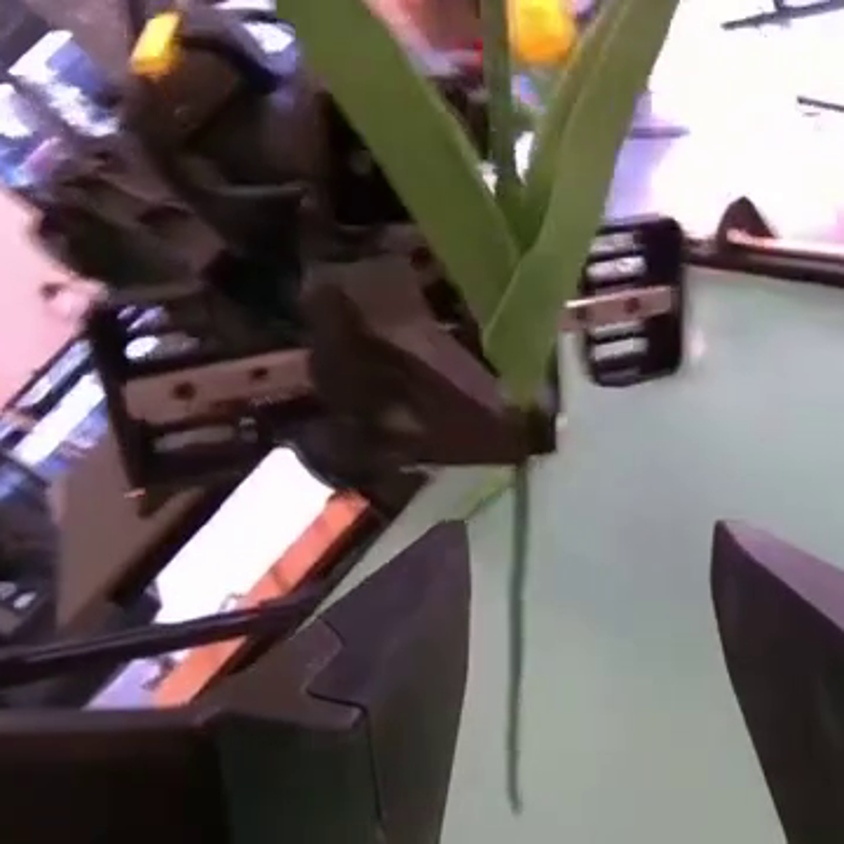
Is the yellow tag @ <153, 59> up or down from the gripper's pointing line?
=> up
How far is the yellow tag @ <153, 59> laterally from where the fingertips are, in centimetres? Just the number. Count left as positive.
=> +13.3
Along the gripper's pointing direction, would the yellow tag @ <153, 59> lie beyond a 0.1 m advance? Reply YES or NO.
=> YES.
